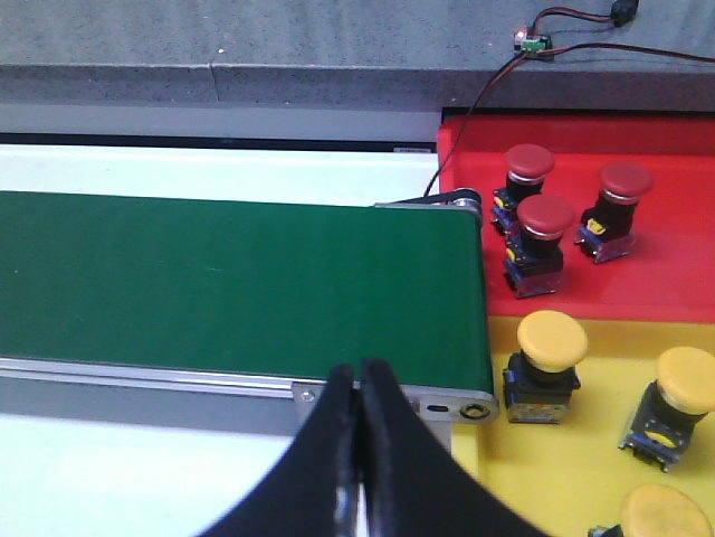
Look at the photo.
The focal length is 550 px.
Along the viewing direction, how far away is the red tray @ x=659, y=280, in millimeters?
432 mm
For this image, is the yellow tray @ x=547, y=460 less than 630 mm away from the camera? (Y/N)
Y
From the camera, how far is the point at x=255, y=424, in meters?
0.359 m
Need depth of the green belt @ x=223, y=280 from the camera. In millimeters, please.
358 mm
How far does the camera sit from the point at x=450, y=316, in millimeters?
332 mm
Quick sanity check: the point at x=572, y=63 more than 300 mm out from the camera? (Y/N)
Y
